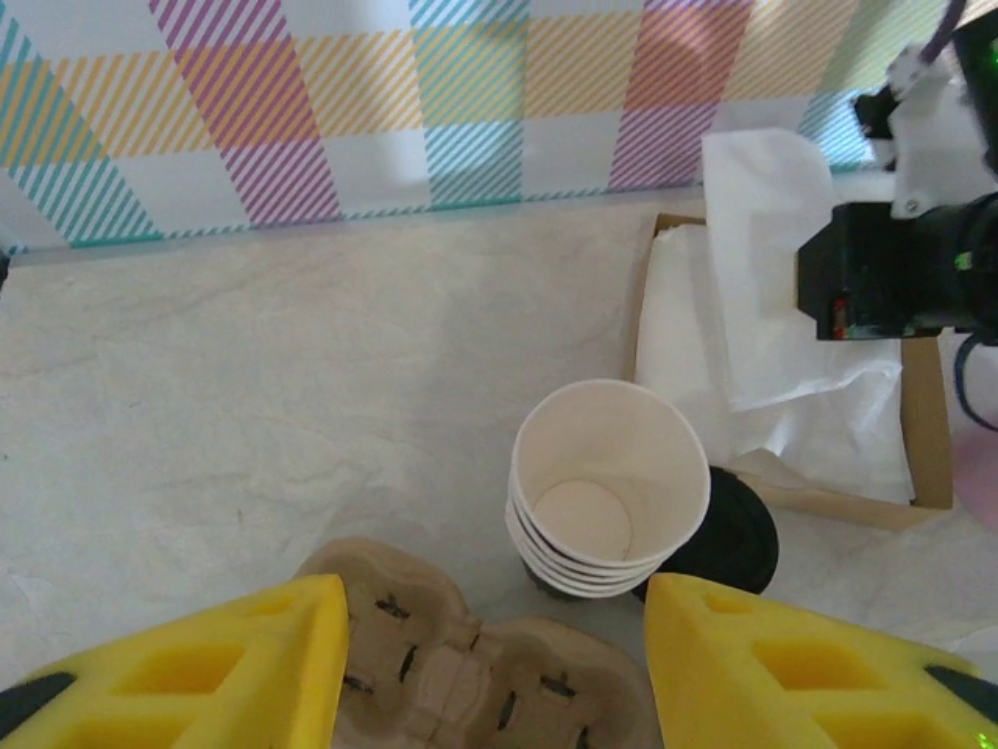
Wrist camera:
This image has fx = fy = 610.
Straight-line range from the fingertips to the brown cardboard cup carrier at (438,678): 270 millimetres.
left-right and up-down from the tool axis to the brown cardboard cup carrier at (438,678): 28 millimetres to the left / 218 millimetres down.
